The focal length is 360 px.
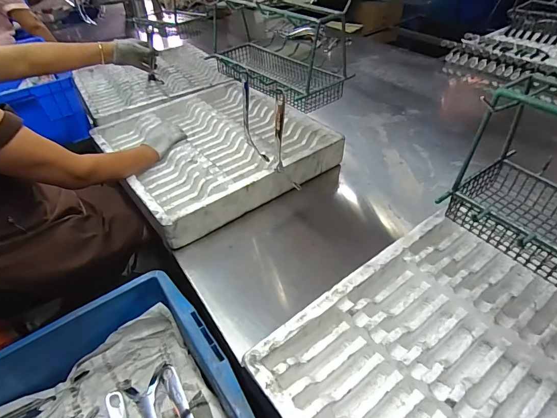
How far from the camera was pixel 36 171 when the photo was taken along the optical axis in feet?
2.198

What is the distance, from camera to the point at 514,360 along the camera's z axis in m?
0.562

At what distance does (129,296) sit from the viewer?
63.6 centimetres

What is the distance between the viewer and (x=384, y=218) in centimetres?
86.7

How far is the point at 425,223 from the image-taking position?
708mm

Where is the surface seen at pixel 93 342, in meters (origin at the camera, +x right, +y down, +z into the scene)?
(-0.331, 0.238, 0.622)

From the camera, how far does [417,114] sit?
1220mm

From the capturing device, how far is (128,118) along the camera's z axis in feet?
3.694

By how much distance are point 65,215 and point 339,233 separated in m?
0.650

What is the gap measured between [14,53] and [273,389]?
0.947 m

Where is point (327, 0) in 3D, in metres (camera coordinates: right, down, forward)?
(0.313, -1.353, 2.348)

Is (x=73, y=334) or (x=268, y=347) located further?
(x=73, y=334)

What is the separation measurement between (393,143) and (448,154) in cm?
15.1

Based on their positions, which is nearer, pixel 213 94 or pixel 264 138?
pixel 264 138

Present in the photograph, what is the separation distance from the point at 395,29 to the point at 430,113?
99.5 centimetres

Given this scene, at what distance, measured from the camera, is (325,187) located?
3.185 ft

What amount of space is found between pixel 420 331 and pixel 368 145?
0.626 metres

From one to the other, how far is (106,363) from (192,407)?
0.573ft

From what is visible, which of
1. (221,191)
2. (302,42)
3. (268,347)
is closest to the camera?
(268,347)

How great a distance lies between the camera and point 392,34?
77.64 inches

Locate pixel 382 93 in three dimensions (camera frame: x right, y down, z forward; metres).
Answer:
(0.372, -0.416, 1.310)

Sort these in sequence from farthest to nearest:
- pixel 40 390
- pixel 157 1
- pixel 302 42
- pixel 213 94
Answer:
pixel 157 1 → pixel 302 42 → pixel 213 94 → pixel 40 390

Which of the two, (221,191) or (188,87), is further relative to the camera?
(188,87)
